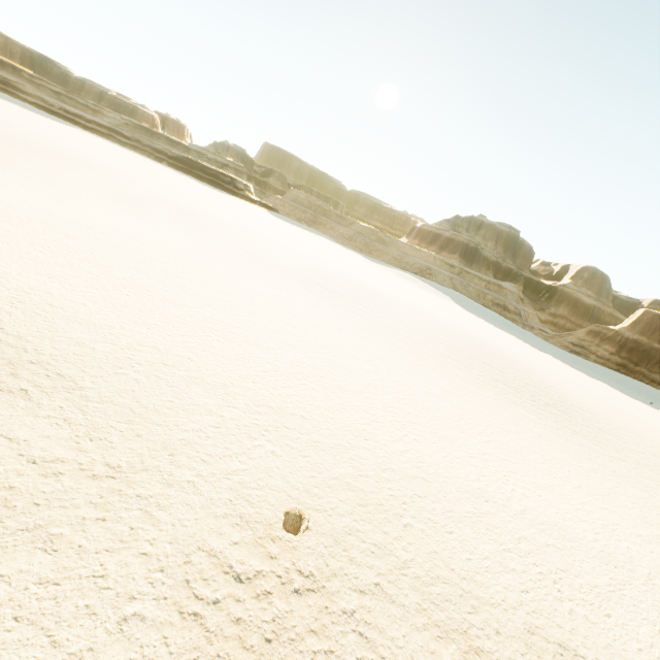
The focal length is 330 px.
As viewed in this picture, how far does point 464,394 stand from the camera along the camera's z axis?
56.1 ft

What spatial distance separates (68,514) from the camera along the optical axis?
4.71 metres

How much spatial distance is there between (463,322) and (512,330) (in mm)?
28600

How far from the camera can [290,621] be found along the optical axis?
4625 millimetres

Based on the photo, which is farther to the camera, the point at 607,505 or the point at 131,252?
the point at 131,252

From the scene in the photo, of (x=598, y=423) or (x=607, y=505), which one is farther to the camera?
(x=598, y=423)

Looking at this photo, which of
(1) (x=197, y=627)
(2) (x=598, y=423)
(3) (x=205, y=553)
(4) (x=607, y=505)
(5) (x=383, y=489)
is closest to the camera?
(1) (x=197, y=627)

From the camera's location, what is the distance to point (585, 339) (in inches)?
2876

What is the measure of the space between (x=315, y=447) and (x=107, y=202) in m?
24.8

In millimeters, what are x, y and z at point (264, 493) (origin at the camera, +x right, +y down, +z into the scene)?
(-1270, 3171, 6402)

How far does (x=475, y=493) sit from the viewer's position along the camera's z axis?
9.35 m

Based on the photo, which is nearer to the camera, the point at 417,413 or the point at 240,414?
the point at 240,414

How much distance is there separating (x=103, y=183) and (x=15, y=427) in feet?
107

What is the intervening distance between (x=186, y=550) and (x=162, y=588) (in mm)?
564

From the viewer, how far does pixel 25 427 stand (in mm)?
5621

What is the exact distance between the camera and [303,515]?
5.75 m

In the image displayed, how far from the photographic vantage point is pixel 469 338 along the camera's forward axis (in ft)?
115

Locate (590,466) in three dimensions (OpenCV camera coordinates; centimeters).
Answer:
(1188, 623, 1505)

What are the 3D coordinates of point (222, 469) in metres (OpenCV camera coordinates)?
(-2.12, 2.75, 6.50)

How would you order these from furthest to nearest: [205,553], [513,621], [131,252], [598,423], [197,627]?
1. [598,423]
2. [131,252]
3. [513,621]
4. [205,553]
5. [197,627]

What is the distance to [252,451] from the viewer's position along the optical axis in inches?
287

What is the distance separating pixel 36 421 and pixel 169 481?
2568mm

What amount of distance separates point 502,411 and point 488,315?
2397 inches
